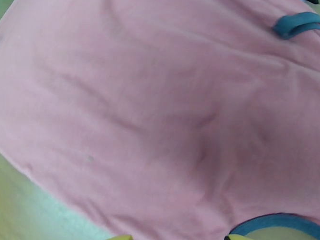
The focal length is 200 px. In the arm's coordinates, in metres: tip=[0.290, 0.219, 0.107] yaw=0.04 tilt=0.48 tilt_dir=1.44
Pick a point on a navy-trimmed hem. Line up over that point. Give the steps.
Navy-trimmed hem: pixel (266, 222)
Going straight down, the gripper lands at: (176, 192)
Gap right in the image ≈ 0.094 m
Gap up in the image ≈ -0.040 m
Image right, in the arm's axes = (cos(yaw), sin(yaw)) = (cos(0.04), sin(0.04)) = (0.999, 0.040)
Image up, in the arm's axes = (-sin(yaw), cos(yaw)) = (-0.040, 0.999)
Move = gap right × image right + gap up × image up = 0.094 × (0.999, 0.040) + (-0.040) × (-0.040, 0.999) = (0.096, -0.036) m
Target = tip + move = (0.290, 0.219) + (0.096, -0.036) = (0.386, 0.183) m
Distance to move = √(0.096² + (-0.036)²) = 0.103 m
Lined up already (within 0.02 m)? 0.103 ≥ 0.02, so no
